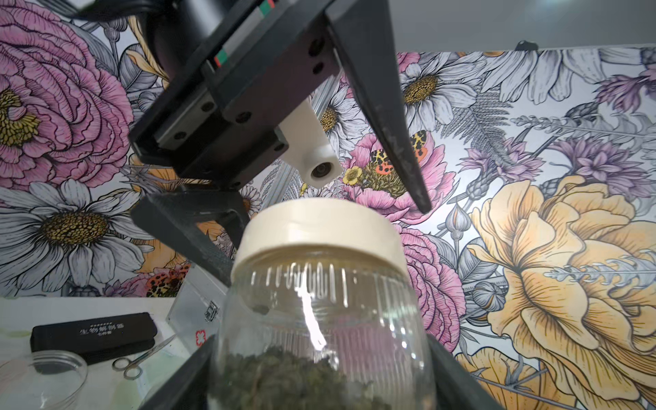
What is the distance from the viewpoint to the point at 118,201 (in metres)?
0.53

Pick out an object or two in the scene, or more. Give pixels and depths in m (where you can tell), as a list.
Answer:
- petri dish (42, 377)
- cream lid (319, 227)
- silver case (199, 308): 0.537 m
- clear glass jar (319, 313)

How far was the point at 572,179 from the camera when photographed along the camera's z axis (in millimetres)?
414

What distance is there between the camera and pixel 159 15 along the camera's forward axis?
0.11 m

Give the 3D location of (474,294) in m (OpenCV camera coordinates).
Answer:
(0.301, 0.146, 0.453)

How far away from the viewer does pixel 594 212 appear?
0.39 metres

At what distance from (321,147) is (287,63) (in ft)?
0.36

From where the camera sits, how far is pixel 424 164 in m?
0.57

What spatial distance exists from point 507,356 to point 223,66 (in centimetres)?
56.2

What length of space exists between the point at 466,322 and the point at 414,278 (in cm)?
11.9

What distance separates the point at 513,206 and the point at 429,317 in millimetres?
267

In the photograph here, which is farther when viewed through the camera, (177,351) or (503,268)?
(177,351)

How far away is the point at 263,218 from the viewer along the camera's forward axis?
0.309ft

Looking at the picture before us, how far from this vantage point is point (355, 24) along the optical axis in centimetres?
8.1

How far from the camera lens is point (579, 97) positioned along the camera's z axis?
43.9 centimetres

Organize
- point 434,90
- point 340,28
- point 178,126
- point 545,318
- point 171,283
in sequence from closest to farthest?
point 340,28 → point 178,126 → point 545,318 → point 434,90 → point 171,283

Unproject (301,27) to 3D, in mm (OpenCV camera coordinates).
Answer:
(-7, -64, 84)

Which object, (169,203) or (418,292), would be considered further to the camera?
(418,292)
